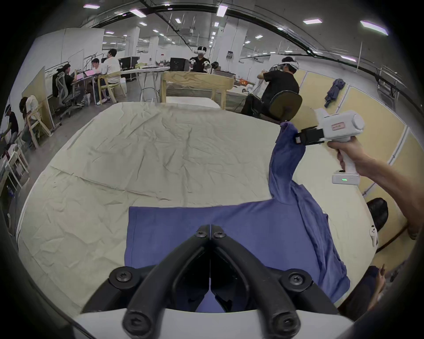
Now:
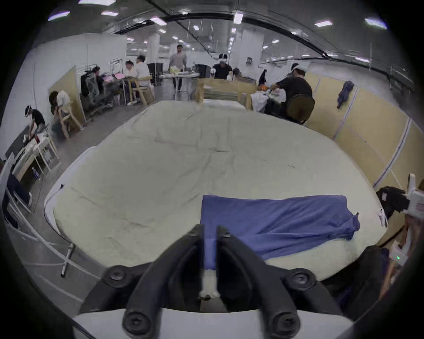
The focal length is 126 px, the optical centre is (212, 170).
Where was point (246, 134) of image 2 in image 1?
[213, 152]
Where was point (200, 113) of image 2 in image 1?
[154, 119]
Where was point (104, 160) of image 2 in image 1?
[39, 209]
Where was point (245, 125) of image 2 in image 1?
[214, 134]
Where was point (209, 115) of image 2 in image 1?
[165, 122]
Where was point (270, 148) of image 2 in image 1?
[250, 176]
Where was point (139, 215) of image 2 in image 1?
out of view
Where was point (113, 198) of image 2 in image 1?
out of view
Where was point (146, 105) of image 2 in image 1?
[115, 104]
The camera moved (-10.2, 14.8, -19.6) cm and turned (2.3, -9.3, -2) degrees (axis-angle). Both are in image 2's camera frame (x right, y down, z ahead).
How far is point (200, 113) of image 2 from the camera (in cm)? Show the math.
Match in image 1: (154, 119)
Lens distortion: too large to triangulate
Estimated depth ≈ 77.8 cm
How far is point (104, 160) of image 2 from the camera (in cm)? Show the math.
Match in image 1: (39, 209)
Lens distortion: too large to triangulate
Estimated depth ≈ 37.8 cm
